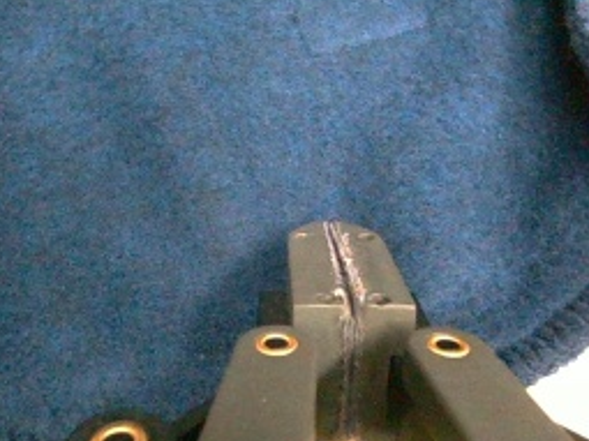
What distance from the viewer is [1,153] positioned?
96mm

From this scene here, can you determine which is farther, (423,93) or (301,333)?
(423,93)

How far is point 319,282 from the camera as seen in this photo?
3.21 inches

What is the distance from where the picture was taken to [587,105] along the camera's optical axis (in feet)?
0.360

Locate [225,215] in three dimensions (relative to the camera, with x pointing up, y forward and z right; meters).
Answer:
(0.001, 0.099, -0.014)

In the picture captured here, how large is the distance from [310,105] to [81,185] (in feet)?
0.160

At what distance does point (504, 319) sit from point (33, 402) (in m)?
0.089

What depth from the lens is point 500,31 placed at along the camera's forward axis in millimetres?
116

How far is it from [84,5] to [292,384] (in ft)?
0.278

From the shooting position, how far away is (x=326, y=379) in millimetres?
78

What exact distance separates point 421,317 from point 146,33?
0.249 feet

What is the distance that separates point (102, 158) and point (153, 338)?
3.6cm

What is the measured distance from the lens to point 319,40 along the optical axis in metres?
0.109

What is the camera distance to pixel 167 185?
0.098m

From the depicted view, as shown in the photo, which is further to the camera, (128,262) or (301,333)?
(128,262)

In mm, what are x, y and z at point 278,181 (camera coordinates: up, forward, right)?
(8, 101, -3)

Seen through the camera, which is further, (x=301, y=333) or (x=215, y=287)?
(x=215, y=287)

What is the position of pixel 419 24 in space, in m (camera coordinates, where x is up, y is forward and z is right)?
(0.044, 0.114, 0.028)

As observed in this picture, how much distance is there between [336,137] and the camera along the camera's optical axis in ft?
0.346

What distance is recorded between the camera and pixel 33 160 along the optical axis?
0.096m

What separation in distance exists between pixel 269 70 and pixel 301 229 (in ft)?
0.113
